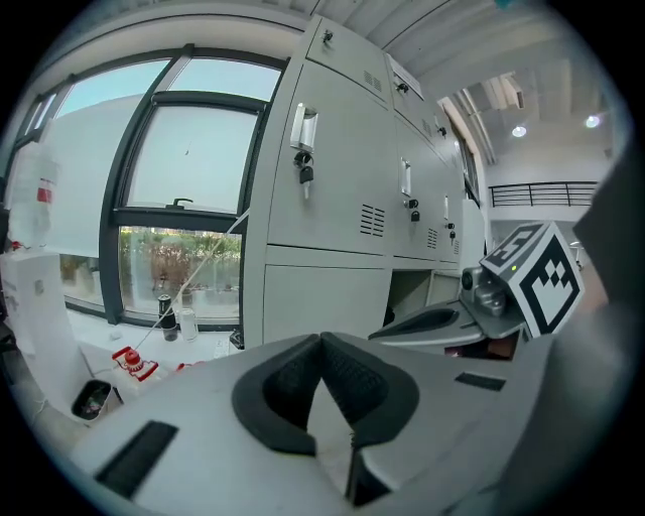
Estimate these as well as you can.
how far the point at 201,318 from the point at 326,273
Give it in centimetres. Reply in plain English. About 95.7 centimetres, straight-line.
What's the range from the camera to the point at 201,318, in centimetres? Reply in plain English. I'd estimate 75.0 centimetres.
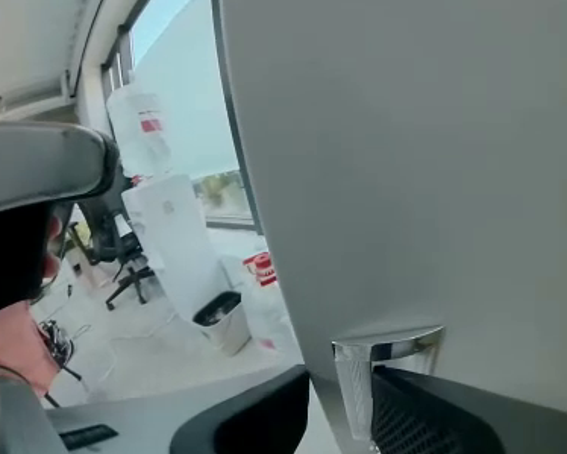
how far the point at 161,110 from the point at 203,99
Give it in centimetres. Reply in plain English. About 42.6 centimetres, straight-line.
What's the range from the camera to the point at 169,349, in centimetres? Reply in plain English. I'd estimate 120.3 centimetres.
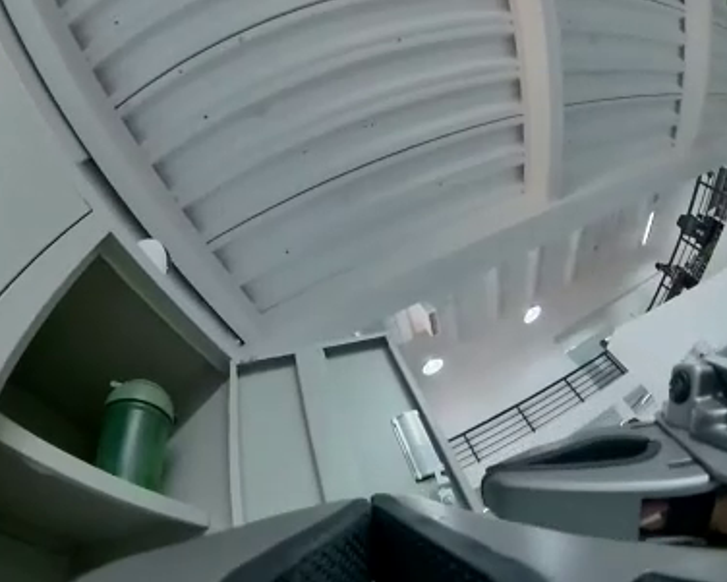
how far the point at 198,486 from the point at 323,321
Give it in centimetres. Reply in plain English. About 120.0 centimetres, straight-line.
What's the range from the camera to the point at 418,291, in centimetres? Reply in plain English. I'd estimate 154.2 centimetres.
